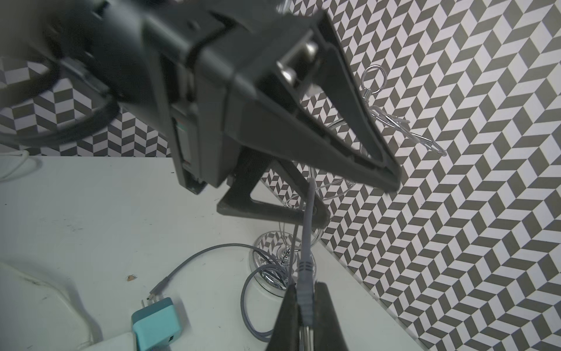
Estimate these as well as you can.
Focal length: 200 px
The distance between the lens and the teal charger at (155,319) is 239 mm.
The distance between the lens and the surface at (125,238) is 331 mm.
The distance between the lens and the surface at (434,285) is 376 mm.
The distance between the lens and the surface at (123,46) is 76 mm.
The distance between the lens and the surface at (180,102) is 72 mm.
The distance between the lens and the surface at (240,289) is 345 mm.
